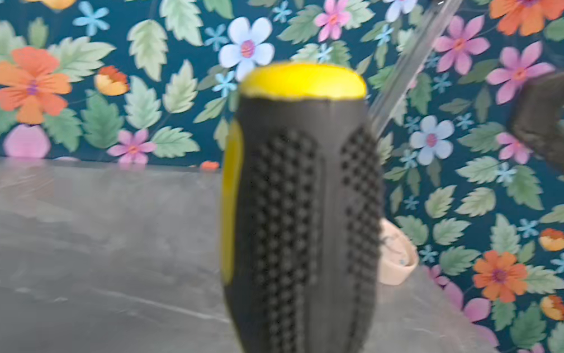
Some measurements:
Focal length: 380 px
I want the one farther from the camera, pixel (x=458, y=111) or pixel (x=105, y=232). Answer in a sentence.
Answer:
Pixel (x=458, y=111) is more distant.
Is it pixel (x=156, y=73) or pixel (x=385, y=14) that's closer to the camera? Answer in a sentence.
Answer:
Pixel (x=156, y=73) is closest.
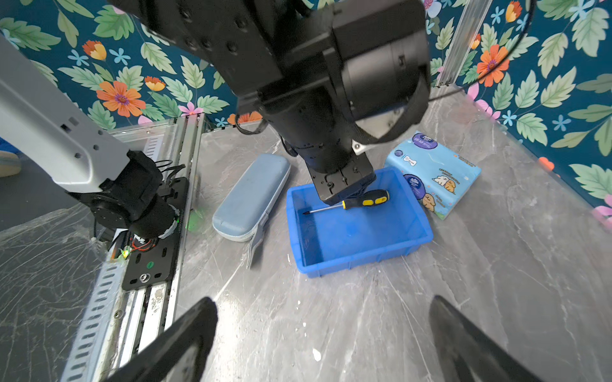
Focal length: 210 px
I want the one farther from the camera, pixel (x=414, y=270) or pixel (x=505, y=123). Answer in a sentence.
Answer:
Pixel (x=505, y=123) is more distant.
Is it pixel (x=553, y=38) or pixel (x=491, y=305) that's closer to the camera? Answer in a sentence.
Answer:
Pixel (x=491, y=305) is closest.
